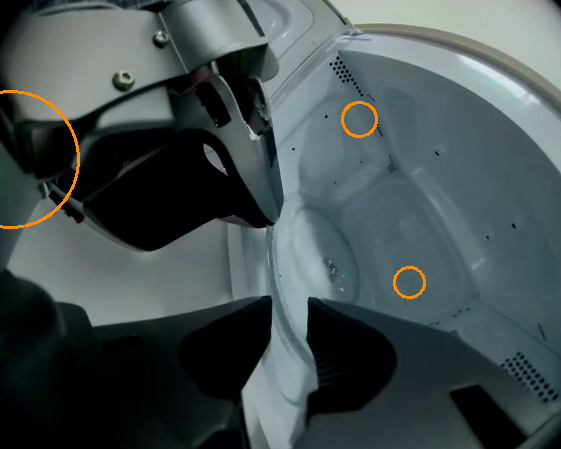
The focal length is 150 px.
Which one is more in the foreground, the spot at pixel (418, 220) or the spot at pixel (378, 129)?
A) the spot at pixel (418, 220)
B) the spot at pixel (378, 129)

B

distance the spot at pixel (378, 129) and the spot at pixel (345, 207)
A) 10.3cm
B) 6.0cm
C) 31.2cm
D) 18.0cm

D

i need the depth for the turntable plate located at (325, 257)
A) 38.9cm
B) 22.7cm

B

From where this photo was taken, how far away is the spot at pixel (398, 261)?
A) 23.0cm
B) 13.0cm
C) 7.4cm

A

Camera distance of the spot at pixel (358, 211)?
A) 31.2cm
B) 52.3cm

A

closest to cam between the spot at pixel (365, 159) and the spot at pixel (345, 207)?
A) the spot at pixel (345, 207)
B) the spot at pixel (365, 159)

B

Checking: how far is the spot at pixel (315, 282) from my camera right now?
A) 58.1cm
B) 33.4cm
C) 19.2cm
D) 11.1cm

C

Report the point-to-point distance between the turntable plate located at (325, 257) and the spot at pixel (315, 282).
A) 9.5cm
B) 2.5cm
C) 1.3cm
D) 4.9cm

D

